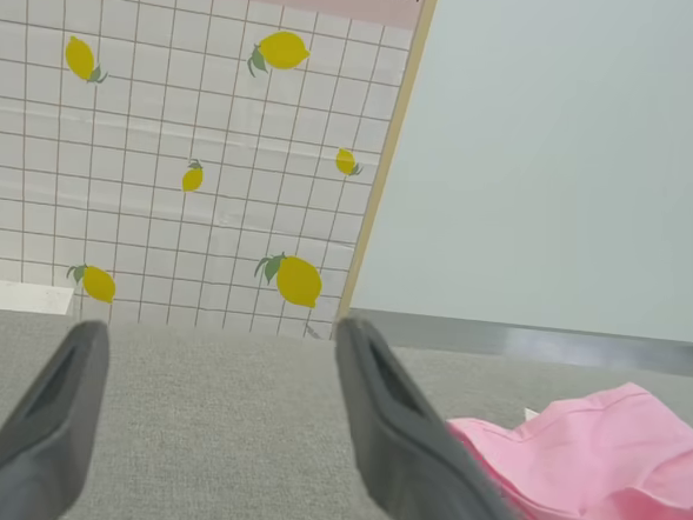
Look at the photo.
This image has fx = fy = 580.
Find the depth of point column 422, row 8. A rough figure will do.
34 in

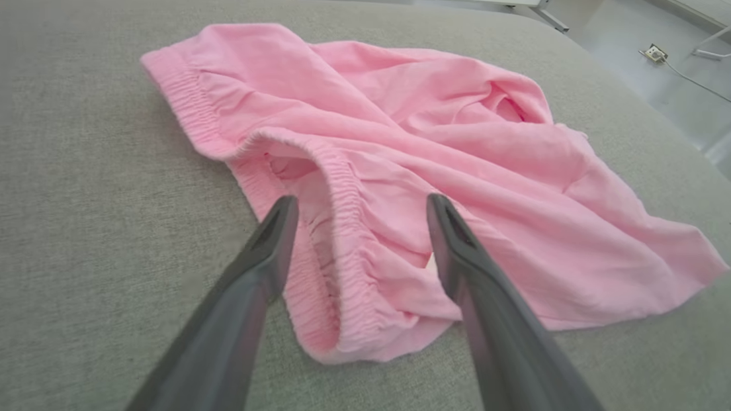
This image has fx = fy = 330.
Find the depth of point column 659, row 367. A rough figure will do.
8 in

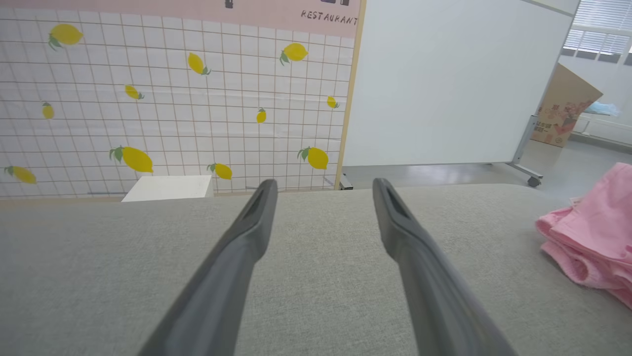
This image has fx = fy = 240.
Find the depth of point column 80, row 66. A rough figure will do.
23 in

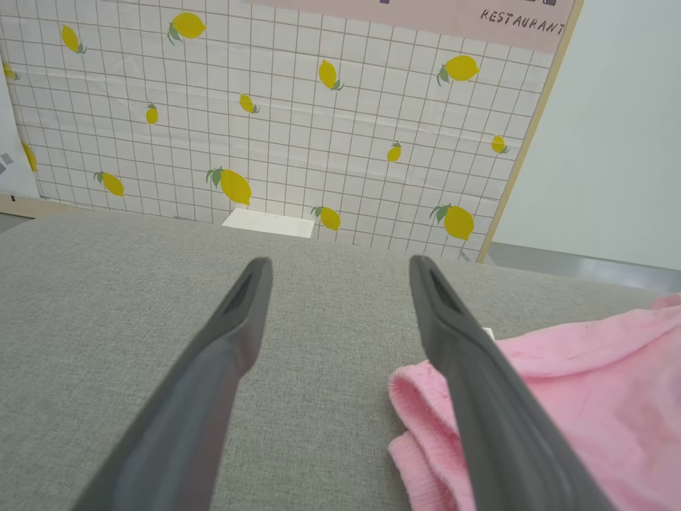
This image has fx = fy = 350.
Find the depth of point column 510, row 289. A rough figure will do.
15 in

